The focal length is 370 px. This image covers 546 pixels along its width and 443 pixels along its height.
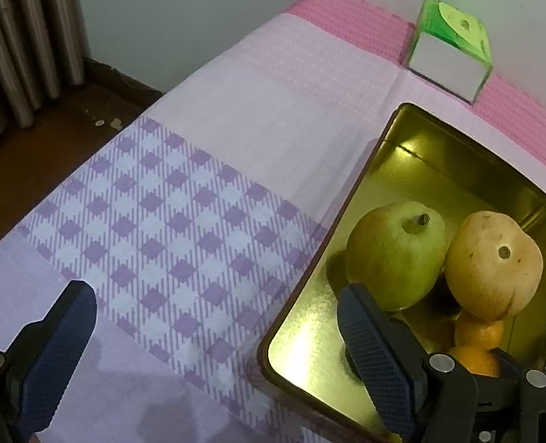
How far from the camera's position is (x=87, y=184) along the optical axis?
9.47 inches

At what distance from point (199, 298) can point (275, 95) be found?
198 mm

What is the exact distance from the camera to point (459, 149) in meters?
0.282

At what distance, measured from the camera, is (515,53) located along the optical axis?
405 millimetres

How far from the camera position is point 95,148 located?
2.878 ft

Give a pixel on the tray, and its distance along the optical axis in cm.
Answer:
[292,344], 21.3 cm

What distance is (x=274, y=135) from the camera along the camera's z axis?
29.7cm

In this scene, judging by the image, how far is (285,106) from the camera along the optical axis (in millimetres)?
317

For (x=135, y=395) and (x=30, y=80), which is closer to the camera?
(x=135, y=395)

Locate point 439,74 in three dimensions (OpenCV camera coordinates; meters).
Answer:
(0.200, -0.163, 0.376)

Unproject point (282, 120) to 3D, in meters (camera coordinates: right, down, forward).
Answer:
(0.010, -0.086, 0.308)

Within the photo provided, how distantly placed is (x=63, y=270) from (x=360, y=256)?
18.3 cm

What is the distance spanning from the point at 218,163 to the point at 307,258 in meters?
0.097

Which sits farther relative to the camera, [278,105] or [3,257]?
[278,105]

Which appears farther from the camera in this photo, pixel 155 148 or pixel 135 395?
pixel 155 148

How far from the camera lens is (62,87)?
93.5 centimetres

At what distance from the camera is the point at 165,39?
0.736m

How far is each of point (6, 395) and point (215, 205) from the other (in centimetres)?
20.3
